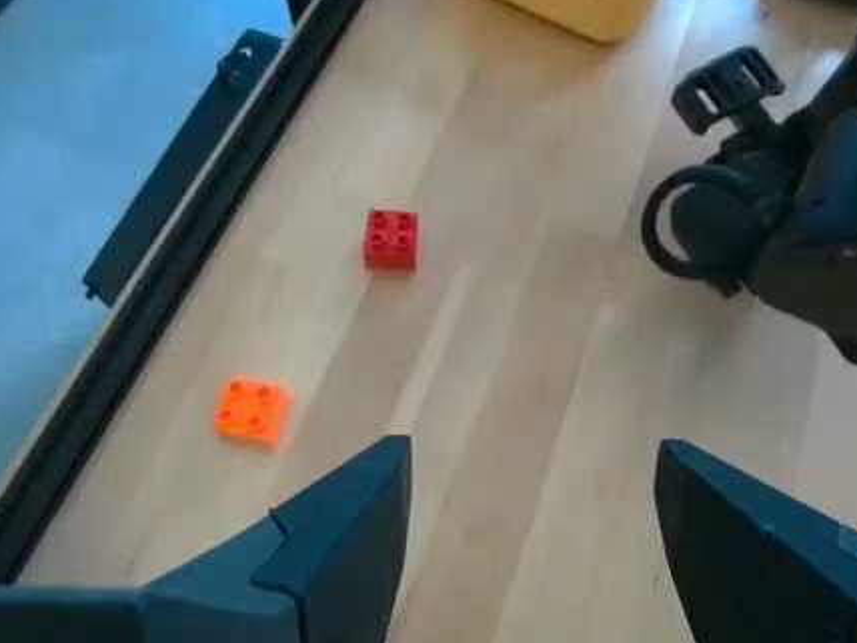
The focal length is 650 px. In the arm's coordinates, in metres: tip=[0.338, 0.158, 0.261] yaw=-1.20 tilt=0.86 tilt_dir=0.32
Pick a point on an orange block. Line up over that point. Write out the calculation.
Orange block: at (249, 407)
Where the gripper would land: (468, 638)
Offset right in the picture ≈ -0.123 m
Offset up in the picture ≈ 0.114 m
Picture right, in the arm's axes = (cos(yaw), sin(yaw)) = (cos(-1.20), sin(-1.20)) = (0.362, -0.932)
Picture up, in the arm's axes = (-sin(yaw), cos(yaw)) = (0.932, 0.362)
Move = offset right * picture right + offset up * picture up = -0.123 * (0.362, -0.932) + 0.114 * (0.932, 0.362) = (0.062, 0.156) m
Target = tip + move = (0.338, 0.158) + (0.062, 0.156) = (0.400, 0.314) m
Distance to move = sqrt(0.062^2 + 0.156^2) = 0.168 m
Already lined up (within 0.02 m)? 0.168 >= 0.02, so no
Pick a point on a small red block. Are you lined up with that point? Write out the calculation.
Small red block: at (391, 237)
Where the gripper would land: (468, 638)
Offset right in the picture ≈ -0.050 m
Offset up in the picture ≈ 0.228 m
Picture right, in the arm's axes = (cos(yaw), sin(yaw)) = (cos(-1.20), sin(-1.20)) = (0.362, -0.932)
Picture up, in the arm's axes = (-sin(yaw), cos(yaw)) = (0.932, 0.362)
Move = offset right * picture right + offset up * picture up = -0.050 * (0.362, -0.932) + 0.228 * (0.932, 0.362) = (0.194, 0.129) m
Target = tip + move = (0.338, 0.158) + (0.194, 0.129) = (0.532, 0.287) m
Distance to move = sqrt(0.194^2 + 0.129^2) = 0.233 m
Lined up (within 0.02 m)? 0.233 >= 0.02, so no
